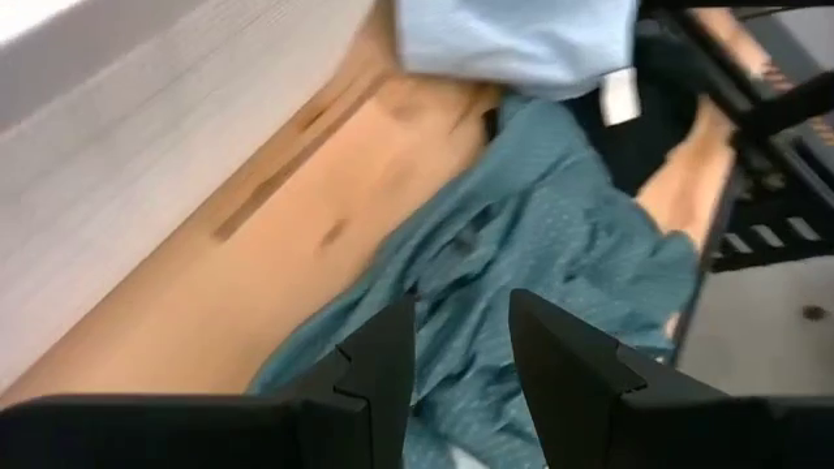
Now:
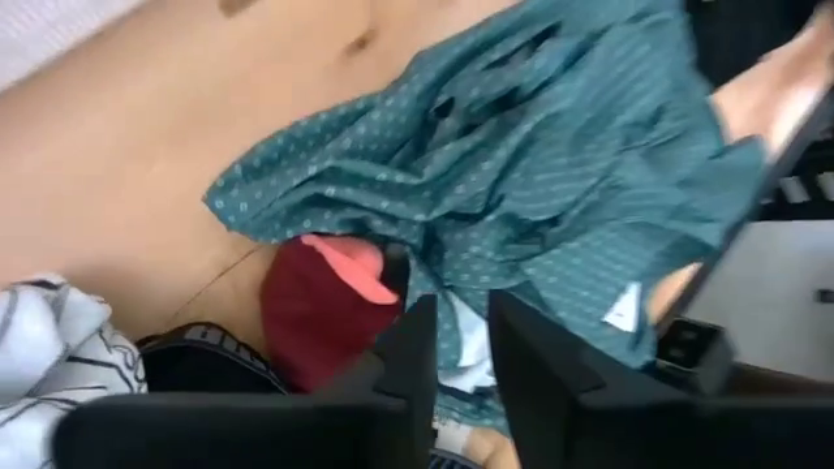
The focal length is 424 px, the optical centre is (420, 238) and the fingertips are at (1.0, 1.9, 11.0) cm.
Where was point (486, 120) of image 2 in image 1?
[449, 295]
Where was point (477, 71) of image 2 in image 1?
[433, 255]
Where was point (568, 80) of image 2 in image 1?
[508, 254]
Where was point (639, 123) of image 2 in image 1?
[576, 257]
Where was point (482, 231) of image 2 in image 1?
[464, 388]
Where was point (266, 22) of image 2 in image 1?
[251, 237]
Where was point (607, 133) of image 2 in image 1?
[551, 276]
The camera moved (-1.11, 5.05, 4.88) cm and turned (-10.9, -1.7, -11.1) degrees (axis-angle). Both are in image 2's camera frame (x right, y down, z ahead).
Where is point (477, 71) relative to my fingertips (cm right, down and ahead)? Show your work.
In image 1: (433, 255)
Lens distortion: small
With the camera's turn undone = (433, 255) rotated by (10.9, 1.7, 11.1) degrees = (450, 178)
Parallax in y = 178 - 71 = 107 px
Pixels from centre = 178 - 238 = -60 px
Depth = (focal length * move down - pixels from centre * move ahead) / parallax = (424 * 5.05 - (-60) * 4.88) / 107 = (2141.2 - (-292.8)) / 107 = 2434 / 107 = 22.7 cm
Right of the camera = (x - centre x) * depth / focal length = (477 - 420) * 22.7 / 424 = 3.1 cm
Down from the camera = (y - centre y) * depth / focal length = (71 - 238) * 22.7 / 424 = -8.9 cm
Offset = (right, down, depth) - fingertips = (3.1, -8.9, 22.7) - (1.0, 1.9, 11.0) = (2.1, -10.8, 11.7) cm
Between the fingers? no
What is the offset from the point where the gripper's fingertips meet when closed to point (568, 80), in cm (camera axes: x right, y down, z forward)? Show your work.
In image 1: (508, 254)
Lens distortion: small
With the camera's turn undone = (508, 254) rotated by (10.9, 1.7, 11.1) degrees = (525, 191)
Parallax in y = 191 - 80 = 111 px
Pixels from centre = 191 - 238 = -47 px
Depth = (focal length * move down - pixels from centre * move ahead) / parallax = (424 * 5.05 - (-47) * 4.88) / 111 = (2141.2 - (-229.36)) / 111 = 2370.56 / 111 = 21.4 cm
Right of the camera = (x - centre x) * depth / focal length = (568 - 420) * 21.4 / 424 = 7.5 cm
Down from the camera = (y - centre y) * depth / focal length = (80 - 238) * 21.4 / 424 = -8.0 cm
Offset = (right, down, depth) - fingertips = (7.5, -8.0, 21.4) - (1.0, 1.9, 11.0) = (6.5, -9.9, 10.4) cm
Between the fingers? no
